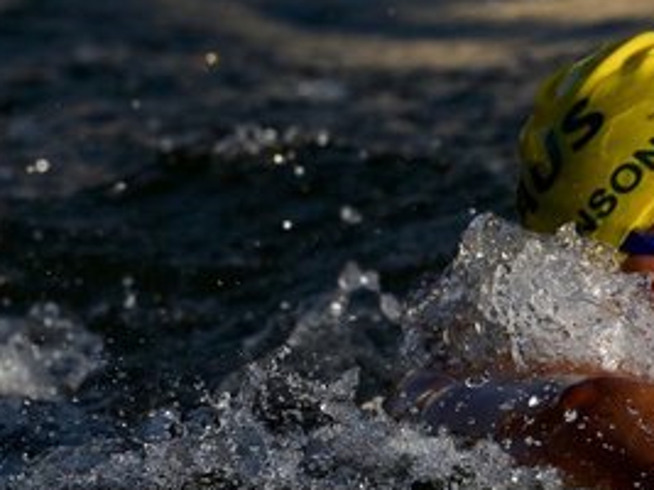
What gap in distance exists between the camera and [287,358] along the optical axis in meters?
13.8

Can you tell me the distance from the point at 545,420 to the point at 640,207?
1.25 metres

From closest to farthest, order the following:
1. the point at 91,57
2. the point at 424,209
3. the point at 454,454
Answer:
the point at 454,454, the point at 424,209, the point at 91,57

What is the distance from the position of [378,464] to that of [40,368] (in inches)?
103

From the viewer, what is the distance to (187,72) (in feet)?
64.7

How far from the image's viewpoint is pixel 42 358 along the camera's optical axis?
1417 cm

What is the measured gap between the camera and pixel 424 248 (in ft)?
51.5

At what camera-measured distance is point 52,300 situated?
50.4ft

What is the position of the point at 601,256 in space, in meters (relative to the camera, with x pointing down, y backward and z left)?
(0.02, -12.34, -0.57)

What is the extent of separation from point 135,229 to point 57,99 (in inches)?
114

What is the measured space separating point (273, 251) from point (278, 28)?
514 cm

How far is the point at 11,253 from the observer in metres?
16.0

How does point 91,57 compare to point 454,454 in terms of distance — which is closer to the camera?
point 454,454

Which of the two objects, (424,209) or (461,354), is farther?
(424,209)

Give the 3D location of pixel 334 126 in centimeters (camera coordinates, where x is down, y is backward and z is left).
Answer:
(-37, -1816, -2)

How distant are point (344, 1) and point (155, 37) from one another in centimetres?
151

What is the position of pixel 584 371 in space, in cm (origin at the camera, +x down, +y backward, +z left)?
(25, -1182, -52)

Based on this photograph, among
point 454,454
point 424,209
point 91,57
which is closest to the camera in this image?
point 454,454

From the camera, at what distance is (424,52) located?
2028 cm

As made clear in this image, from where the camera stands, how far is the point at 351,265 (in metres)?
14.4

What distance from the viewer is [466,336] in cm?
1248

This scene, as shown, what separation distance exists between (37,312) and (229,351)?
93cm
